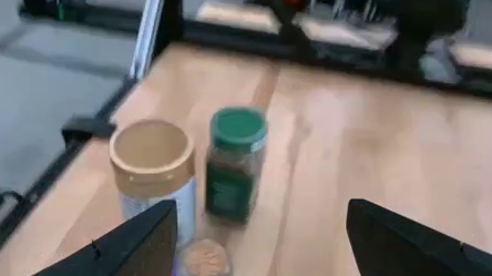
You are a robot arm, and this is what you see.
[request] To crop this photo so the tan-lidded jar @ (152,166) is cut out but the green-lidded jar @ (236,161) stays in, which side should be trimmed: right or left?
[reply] left
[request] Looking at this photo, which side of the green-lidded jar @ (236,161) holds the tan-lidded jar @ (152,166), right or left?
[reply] left
